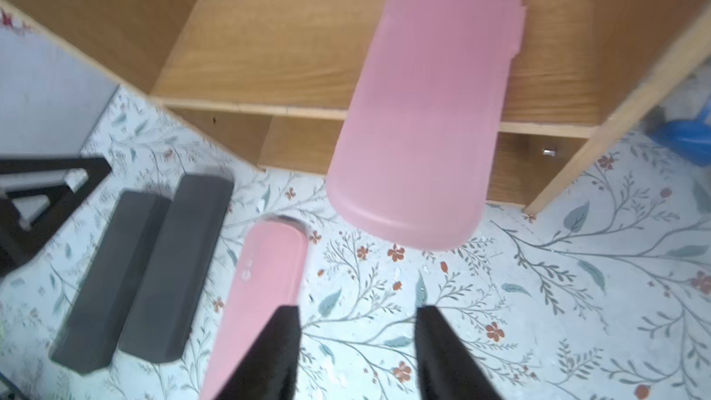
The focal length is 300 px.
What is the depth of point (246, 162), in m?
0.37
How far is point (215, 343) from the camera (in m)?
0.33
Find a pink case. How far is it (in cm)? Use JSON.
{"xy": [408, 176], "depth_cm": 13.7}
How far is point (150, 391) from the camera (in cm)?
33.6
